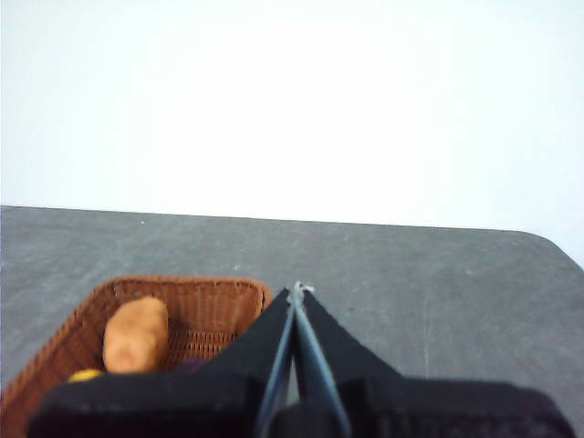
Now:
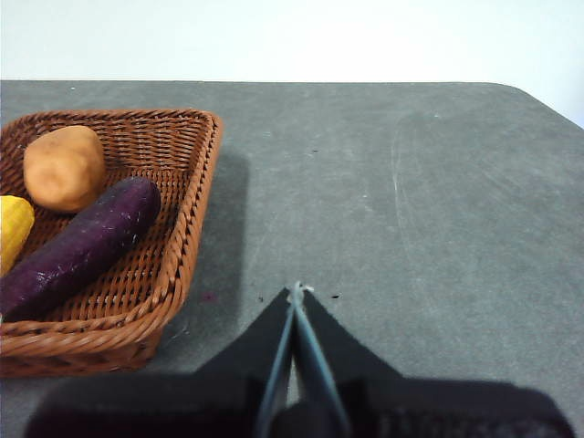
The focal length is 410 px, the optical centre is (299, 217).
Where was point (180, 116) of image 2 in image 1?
[235, 284]
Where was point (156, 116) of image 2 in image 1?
[215, 284]
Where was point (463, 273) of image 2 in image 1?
out of view
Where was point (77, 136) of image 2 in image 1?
[149, 312]
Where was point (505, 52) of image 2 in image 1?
[534, 207]
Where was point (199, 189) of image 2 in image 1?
hidden
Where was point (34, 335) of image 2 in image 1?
out of view
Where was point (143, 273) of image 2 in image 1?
out of view
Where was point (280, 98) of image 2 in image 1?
[321, 241]
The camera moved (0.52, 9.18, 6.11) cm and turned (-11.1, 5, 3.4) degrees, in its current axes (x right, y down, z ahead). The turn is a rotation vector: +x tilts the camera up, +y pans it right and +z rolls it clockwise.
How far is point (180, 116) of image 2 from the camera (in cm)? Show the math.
Same point in image 1: (235, 284)
Lens distortion: small
With the camera's turn undone = (235, 284) rotated by (11.1, -5, -3.4) degrees = (201, 209)
Parallax in y = 209 - 116 = 93 px
Pixels from centre = 209 - 217 = -8 px
Depth = (focal length * move down - pixels from centre * move ahead) / parallax = (410 * 9.18 - (-8) * 6.11) / 93 = (3763.8 - (-48.88)) / 93 = 3812.68 / 93 = 41.0 cm
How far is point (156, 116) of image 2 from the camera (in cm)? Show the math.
Same point in image 1: (215, 284)
Lens distortion: small
With the camera's turn undone = (215, 284) rotated by (11.1, -5, -3.4) degrees = (180, 211)
Parallax in y = 211 - 116 = 95 px
Pixels from centre = 211 - 217 = -6 px
Depth = (focal length * move down - pixels from centre * move ahead) / parallax = (410 * 9.18 - (-6) * 6.11) / 95 = (3763.8 - (-36.66)) / 95 = 3800.46 / 95 = 40.0 cm
